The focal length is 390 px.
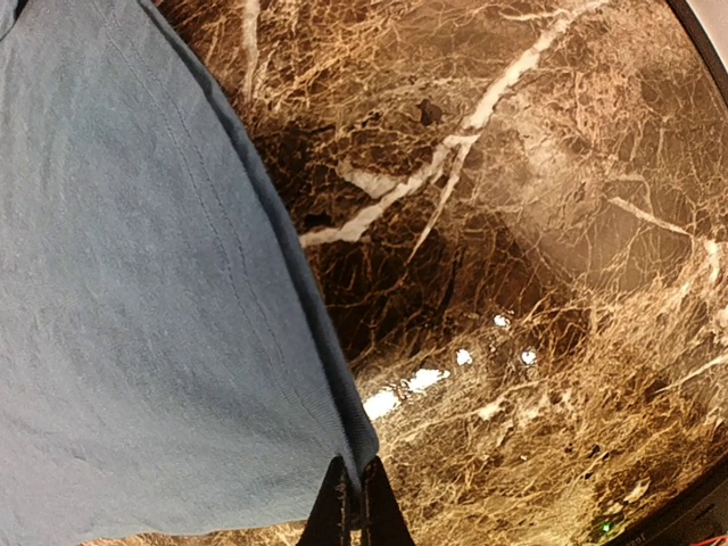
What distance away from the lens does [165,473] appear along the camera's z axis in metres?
0.158

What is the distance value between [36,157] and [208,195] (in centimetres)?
9.8

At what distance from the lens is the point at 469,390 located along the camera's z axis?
5.31 inches

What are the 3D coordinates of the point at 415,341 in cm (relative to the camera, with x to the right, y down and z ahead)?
(2.1, 2.4, 13.3)

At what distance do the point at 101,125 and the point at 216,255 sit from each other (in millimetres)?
75

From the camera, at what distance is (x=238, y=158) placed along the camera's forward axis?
12.6 cm

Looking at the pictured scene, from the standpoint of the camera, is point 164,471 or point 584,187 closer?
point 584,187

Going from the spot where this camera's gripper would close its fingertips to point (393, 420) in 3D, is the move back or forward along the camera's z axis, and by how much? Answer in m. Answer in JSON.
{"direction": "forward", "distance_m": 0.046}

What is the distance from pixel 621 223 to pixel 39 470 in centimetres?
33.2

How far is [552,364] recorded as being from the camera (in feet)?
0.428

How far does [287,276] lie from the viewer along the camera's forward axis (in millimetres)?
133

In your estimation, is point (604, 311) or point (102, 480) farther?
point (102, 480)

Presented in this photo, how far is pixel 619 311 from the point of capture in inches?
4.88

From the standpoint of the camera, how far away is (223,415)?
0.145 meters

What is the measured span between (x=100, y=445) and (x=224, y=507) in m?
0.074

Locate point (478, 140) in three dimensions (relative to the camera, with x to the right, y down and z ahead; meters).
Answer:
(0.040, -0.043, 0.118)

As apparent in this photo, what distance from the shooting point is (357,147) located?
12.1cm

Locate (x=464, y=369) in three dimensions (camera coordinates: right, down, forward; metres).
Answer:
(0.040, 0.034, 0.133)

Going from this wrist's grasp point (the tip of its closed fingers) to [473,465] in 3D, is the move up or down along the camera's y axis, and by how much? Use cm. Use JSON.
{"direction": "down", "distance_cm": 2.7}

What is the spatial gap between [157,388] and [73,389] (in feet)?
0.192

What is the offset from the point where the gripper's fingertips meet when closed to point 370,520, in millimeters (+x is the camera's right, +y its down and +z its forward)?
(3, -5, -29)

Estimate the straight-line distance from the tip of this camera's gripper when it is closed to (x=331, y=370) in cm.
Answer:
4.6

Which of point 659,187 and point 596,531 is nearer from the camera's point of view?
point 659,187

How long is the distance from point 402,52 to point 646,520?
0.854 ft

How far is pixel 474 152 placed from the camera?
0.118m
